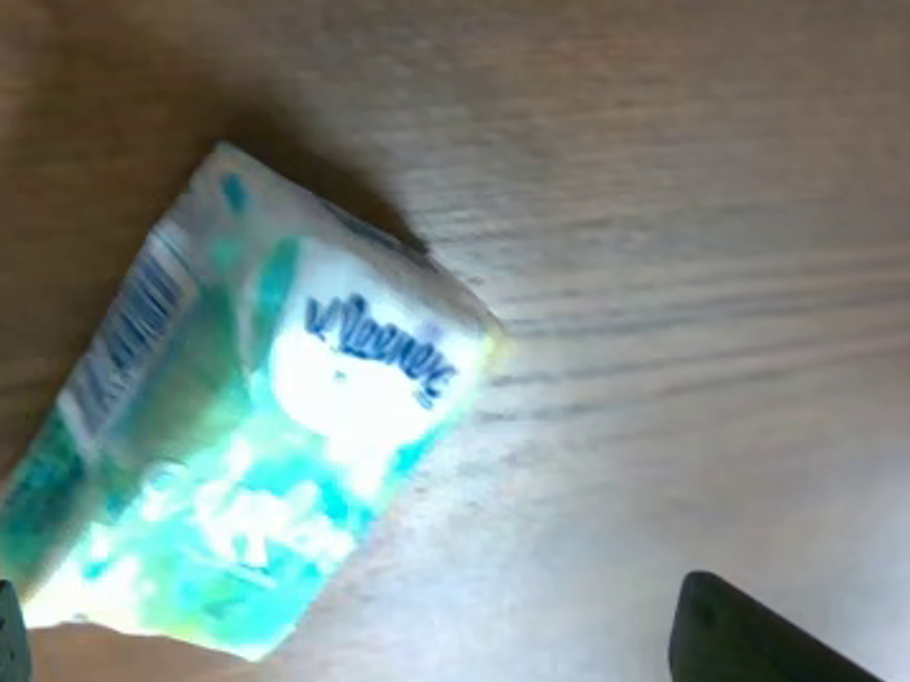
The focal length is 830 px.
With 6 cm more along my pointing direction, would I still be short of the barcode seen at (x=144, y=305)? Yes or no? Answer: No
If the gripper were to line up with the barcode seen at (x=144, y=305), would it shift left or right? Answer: left
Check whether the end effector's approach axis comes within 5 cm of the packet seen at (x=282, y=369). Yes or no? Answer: Yes
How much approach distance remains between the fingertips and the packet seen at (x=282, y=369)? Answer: Approx. 0.020 m.
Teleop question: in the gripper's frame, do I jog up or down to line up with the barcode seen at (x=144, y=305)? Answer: Up.
